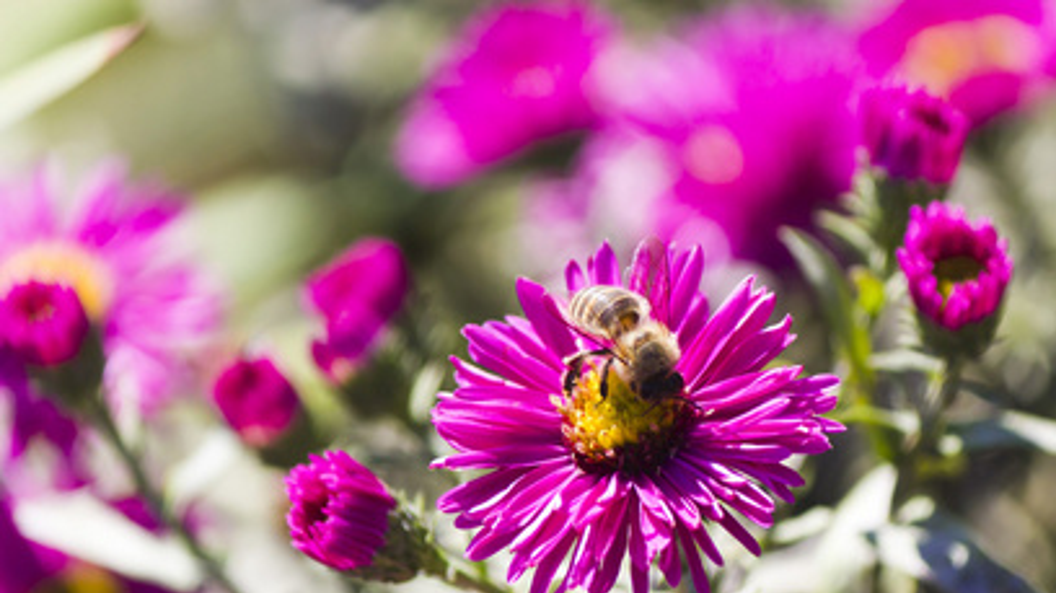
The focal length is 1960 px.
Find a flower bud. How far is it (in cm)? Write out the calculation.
Position in the image: (953, 278)
Endpoints: (938, 203), (971, 356)
Size in pixels = sqrt((971 - 938)^2 + (356 - 203)^2) = 157 px
True size: about 1.2 cm
Depth = focal length * true size / size in pixels = 1960 * 1.2 / 157 = 15.0 cm
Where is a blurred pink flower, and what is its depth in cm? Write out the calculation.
Position in the image: (355, 304)
Endpoints: (327, 374), (381, 242)
Size in pixels = sqrt((381 - 327)^2 + (374 - 242)^2) = 143 px
True size: about 1.3 cm
Depth = focal length * true size / size in pixels = 1960 * 1.3 / 143 = 17.8 cm
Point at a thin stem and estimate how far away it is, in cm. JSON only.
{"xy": [164, 508], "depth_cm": 18.9}
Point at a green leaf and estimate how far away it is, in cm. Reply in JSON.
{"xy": [979, 586], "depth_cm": 16.2}
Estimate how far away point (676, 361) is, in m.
0.160
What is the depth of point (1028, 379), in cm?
22.8
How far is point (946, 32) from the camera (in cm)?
24.7
